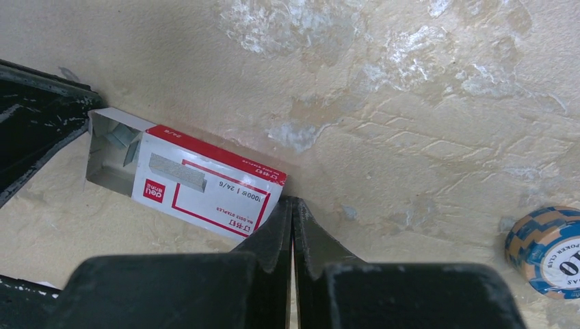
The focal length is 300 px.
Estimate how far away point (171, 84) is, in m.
0.138
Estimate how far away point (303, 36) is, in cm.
12.4
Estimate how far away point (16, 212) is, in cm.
17.5
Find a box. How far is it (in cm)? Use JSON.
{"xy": [213, 188], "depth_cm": 13.7}
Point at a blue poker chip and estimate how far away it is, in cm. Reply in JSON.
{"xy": [547, 250], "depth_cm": 12.7}
